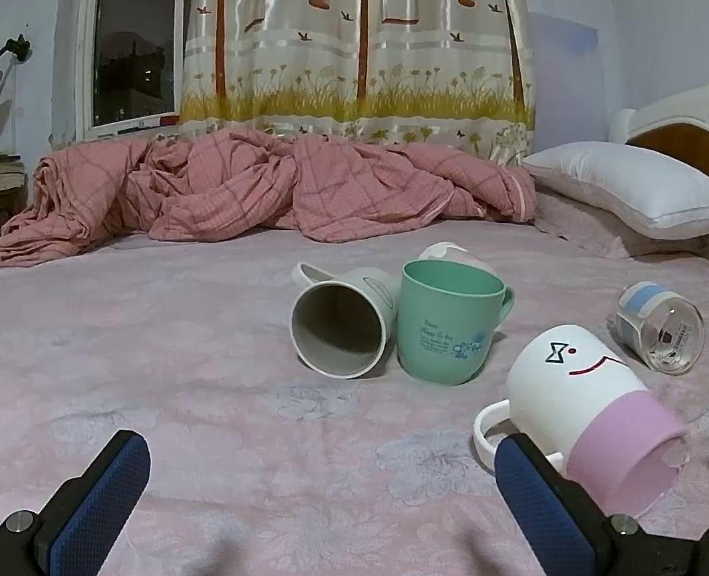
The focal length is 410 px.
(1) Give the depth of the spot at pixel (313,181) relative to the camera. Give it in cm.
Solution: 100.1 centimetres.
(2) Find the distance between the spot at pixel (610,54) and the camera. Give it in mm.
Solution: About 1183 millimetres.
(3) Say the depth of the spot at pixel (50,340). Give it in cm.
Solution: I'd say 35.7 centimetres.
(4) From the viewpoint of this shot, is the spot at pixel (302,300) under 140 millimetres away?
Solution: Nope
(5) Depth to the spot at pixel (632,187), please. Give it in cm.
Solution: I'd estimate 72.7 centimetres.
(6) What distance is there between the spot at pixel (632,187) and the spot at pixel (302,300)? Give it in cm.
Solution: Roughly 79.9 centimetres in a straight line.
